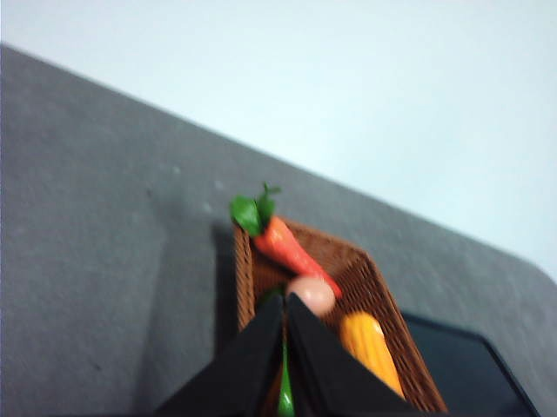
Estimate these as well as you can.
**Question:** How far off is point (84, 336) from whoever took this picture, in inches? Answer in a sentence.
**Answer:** Seen from the camera, point (84, 336) lies at a depth of 12.4 inches.

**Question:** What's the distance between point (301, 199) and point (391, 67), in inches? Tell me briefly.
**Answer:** Straight-line distance, point (301, 199) to point (391, 67): 12.4 inches.

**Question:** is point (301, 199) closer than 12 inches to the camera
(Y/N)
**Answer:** N.

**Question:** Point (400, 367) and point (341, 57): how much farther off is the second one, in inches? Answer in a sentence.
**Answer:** From the viewpoint, point (341, 57) is farther than point (400, 367) by approximately 13.6 inches.

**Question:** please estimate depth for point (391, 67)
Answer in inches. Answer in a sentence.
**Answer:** In this image, the depth of point (391, 67) is roughly 30.2 inches.

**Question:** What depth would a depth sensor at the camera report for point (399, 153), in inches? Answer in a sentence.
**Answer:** Point (399, 153) sits 34.8 inches from the camera.

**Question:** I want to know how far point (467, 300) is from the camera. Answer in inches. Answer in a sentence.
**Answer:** The depth of point (467, 300) is 28.5 inches.

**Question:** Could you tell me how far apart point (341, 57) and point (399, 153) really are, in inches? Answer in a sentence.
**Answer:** A string stretched from point (341, 57) to point (399, 153) would measure 10.3 inches.

